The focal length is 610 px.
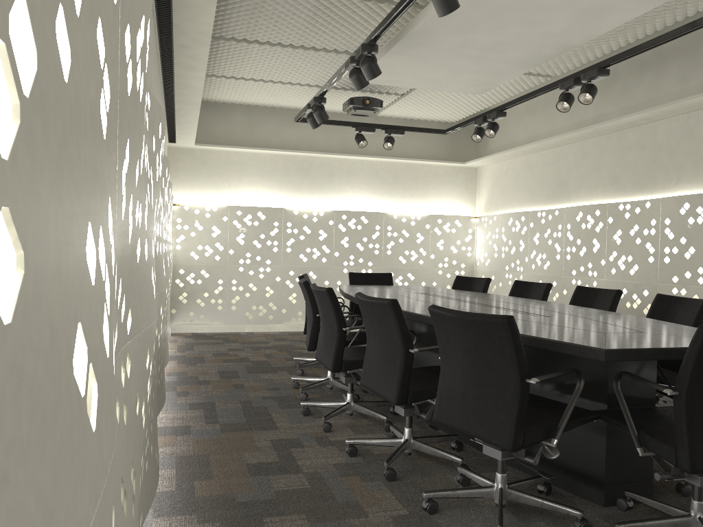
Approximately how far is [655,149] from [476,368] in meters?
3.51

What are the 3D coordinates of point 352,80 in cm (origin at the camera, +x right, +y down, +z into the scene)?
(1, -105, 349)

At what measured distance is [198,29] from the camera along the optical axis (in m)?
3.00

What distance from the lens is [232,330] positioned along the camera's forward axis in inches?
269

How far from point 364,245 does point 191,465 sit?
4.65 meters

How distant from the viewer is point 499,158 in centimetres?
682

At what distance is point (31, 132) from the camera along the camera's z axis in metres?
0.31

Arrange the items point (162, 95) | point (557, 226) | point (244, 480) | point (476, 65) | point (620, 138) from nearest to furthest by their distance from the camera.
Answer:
point (244, 480) < point (476, 65) < point (162, 95) < point (620, 138) < point (557, 226)

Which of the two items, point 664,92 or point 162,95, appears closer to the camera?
point 162,95

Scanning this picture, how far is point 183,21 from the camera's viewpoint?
2.90 m

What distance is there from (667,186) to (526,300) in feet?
5.52

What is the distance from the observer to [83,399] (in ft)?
1.35

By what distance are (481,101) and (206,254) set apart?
335 centimetres

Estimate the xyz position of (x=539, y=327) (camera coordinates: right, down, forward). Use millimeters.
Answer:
(768, 262, 2482)

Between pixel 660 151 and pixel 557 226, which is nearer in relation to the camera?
pixel 660 151

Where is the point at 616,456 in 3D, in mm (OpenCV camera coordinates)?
(1013, 738, 2325)

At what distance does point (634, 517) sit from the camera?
7.29 ft

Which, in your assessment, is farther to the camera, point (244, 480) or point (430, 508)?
point (244, 480)

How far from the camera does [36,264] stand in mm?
309

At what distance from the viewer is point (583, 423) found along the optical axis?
215cm

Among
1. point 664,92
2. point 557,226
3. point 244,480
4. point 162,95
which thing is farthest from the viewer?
point 557,226

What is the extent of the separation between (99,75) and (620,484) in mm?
2392

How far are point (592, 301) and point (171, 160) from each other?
463cm
